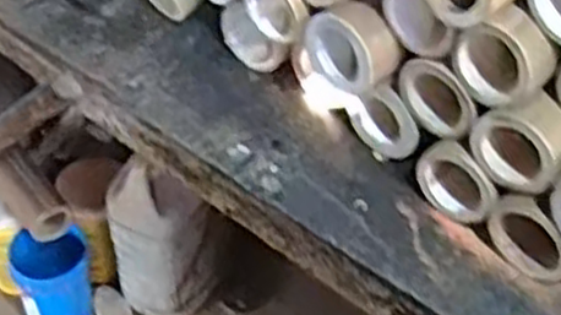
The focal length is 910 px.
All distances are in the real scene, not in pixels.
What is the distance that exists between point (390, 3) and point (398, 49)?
3.0 centimetres

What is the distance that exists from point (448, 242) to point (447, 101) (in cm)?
8.8

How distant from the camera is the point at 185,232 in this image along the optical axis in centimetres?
103.9

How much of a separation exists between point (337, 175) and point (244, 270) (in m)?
0.602

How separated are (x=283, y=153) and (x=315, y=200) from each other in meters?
0.043

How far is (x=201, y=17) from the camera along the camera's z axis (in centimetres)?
68.1

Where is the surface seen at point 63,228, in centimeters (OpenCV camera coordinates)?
(-24.5, 8.0, 103.5)

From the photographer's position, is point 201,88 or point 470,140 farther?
point 201,88

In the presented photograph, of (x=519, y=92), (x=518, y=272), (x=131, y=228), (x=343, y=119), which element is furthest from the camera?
(x=131, y=228)

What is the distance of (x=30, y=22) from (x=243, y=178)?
235 mm

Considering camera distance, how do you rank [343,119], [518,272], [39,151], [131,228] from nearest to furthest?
[518,272] < [343,119] < [131,228] < [39,151]

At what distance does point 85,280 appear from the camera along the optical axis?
3.679 feet

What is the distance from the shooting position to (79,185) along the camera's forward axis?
108.8 cm

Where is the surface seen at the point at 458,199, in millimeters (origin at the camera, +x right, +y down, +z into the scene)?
(112, 26, 568)

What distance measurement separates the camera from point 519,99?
49.5cm

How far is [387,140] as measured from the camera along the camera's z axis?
59.9 centimetres

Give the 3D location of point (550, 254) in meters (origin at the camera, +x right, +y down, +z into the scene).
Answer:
(0.159, 0.057, 0.534)

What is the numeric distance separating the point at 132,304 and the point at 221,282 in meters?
0.116

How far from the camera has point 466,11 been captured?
47.1 centimetres

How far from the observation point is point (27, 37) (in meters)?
0.699

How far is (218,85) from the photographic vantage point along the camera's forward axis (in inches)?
25.88

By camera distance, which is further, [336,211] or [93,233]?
[93,233]

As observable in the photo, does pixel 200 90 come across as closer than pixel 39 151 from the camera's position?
Yes
